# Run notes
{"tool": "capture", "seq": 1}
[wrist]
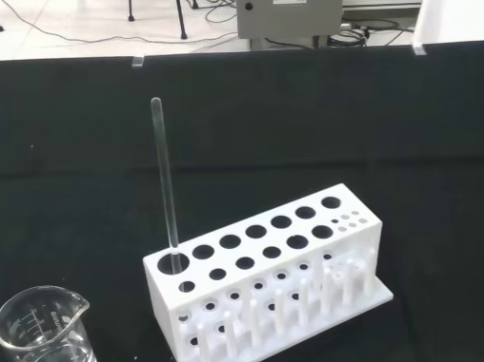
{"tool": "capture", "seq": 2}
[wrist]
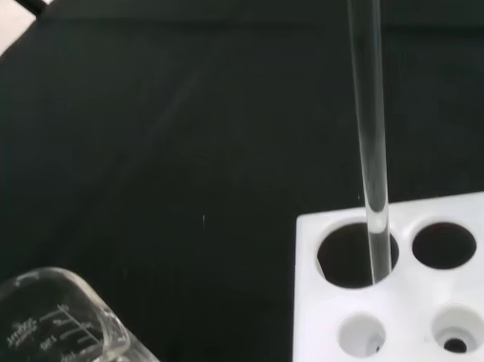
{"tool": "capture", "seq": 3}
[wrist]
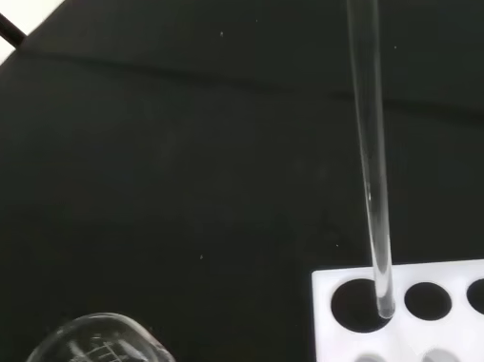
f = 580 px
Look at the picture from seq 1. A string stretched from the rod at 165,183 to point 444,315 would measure 31.9 centimeters.
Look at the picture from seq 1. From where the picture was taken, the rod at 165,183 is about 51.3 centimeters away.
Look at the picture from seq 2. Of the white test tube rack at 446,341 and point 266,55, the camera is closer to the white test tube rack at 446,341.
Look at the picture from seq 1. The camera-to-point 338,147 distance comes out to 82.8 centimeters.
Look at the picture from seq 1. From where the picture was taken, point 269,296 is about 57.0 centimeters away.
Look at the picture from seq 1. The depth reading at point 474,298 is 61.1 centimeters.
